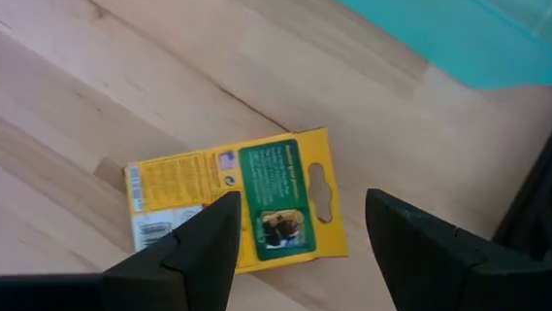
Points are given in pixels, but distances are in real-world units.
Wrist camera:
The estimated distance from the spot at pixel 510,225 to the spot at pixel 65,113 is 258 mm.
The distance between the lens and the spot at pixel 192,25 is 184 mm.
The camera is separated from the spot at pixel 155,162 by 170 mm.
The depth of the spot at pixel 367,42 is 179 mm.
The distance from the camera to the spot at pixel 65,113 comes out to 185 mm.
The camera sees the spot at pixel 510,225 at a depth of 166 mm.
